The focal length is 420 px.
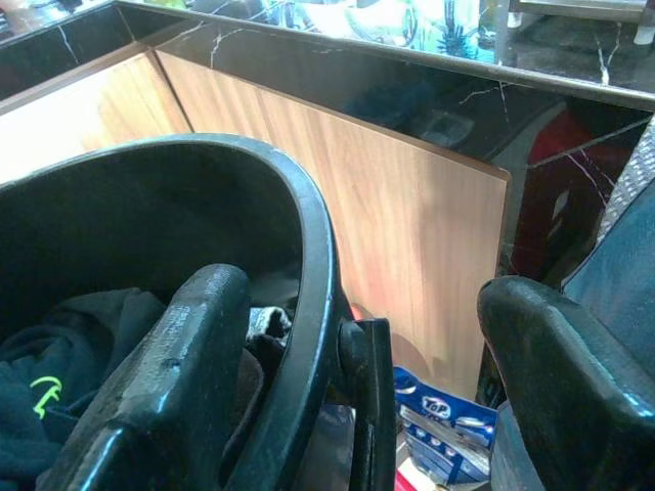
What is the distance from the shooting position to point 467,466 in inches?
29.65

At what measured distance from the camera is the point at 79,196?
27.0cm

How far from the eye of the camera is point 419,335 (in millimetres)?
813

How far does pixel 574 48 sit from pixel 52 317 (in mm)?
440

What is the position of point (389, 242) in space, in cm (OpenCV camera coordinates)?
(9.2, 0.7, 67.3)

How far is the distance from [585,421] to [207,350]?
0.060 meters

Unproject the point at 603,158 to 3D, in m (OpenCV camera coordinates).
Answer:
(0.203, -0.060, 0.310)

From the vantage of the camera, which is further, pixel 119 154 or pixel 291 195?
pixel 119 154

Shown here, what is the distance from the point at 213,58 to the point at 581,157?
65.9 centimetres

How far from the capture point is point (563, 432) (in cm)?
6.8

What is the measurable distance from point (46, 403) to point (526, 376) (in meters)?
0.241

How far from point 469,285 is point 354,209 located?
23.2cm

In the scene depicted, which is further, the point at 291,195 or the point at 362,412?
the point at 291,195

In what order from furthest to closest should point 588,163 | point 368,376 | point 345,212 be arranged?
point 345,212 → point 588,163 → point 368,376

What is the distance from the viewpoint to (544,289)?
82mm

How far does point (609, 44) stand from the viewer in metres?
0.320

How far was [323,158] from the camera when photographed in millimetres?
674

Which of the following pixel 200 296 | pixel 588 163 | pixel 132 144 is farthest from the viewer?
pixel 588 163

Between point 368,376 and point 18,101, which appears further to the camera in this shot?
point 18,101

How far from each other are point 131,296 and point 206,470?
9.05 inches

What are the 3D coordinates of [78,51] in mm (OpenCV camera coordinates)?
(-575, -422, 938)

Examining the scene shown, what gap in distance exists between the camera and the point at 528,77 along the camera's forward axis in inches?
12.36

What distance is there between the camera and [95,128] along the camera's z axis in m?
1.007
